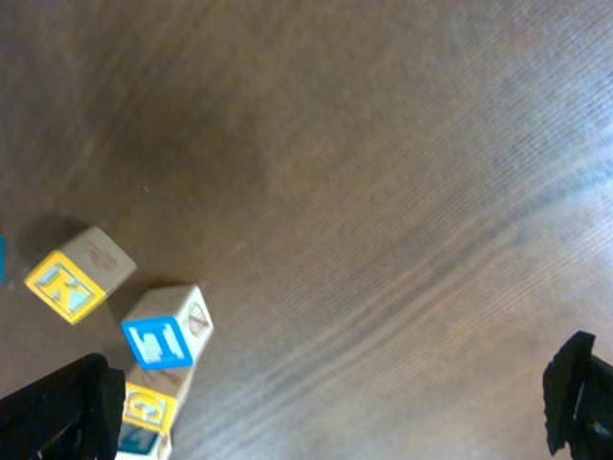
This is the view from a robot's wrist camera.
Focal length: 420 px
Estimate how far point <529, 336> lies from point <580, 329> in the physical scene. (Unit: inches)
roughly 1.0 inches
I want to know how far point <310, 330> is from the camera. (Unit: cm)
roughly 23.1 centimetres
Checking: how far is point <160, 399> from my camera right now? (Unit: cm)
roughly 22.3 centimetres
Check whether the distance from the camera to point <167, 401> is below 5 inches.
no
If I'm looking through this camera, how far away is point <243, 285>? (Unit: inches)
roughly 8.8 inches
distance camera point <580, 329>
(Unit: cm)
roughly 21.2 centimetres
